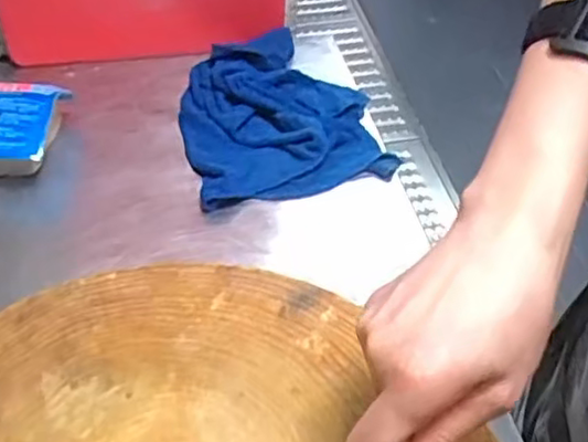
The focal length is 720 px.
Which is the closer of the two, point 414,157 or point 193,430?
point 193,430

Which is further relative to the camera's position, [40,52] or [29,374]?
[40,52]

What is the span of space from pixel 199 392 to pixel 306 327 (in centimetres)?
7.6

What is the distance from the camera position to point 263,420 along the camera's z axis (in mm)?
399

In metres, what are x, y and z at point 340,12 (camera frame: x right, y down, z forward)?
(0.139, -0.621, 2.134)

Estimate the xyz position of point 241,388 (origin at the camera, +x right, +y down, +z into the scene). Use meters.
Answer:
(-0.030, 0.094, 0.412)

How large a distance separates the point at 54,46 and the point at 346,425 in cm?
56.0

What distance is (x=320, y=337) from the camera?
17.18 inches

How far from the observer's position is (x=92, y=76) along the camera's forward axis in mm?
758

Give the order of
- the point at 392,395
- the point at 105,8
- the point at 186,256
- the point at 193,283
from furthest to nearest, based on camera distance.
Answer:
the point at 105,8, the point at 186,256, the point at 193,283, the point at 392,395

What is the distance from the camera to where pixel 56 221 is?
0.624 m

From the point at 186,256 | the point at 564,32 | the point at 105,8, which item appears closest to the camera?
the point at 564,32

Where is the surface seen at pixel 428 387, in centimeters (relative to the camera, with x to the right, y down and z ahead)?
(5.4, 6.6, 28.9)

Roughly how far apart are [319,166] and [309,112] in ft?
0.240

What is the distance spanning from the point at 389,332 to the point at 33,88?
1.604ft

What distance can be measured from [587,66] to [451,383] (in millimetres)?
159

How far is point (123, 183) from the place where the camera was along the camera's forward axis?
2.158 ft

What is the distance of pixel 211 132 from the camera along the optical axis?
27.36 inches

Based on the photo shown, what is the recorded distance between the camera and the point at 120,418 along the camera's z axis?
0.398 metres

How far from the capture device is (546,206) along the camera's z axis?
12.24 inches

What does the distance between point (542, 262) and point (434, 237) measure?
51.71 inches

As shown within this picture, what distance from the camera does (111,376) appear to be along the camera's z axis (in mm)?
414

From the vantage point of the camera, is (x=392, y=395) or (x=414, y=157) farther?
(x=414, y=157)
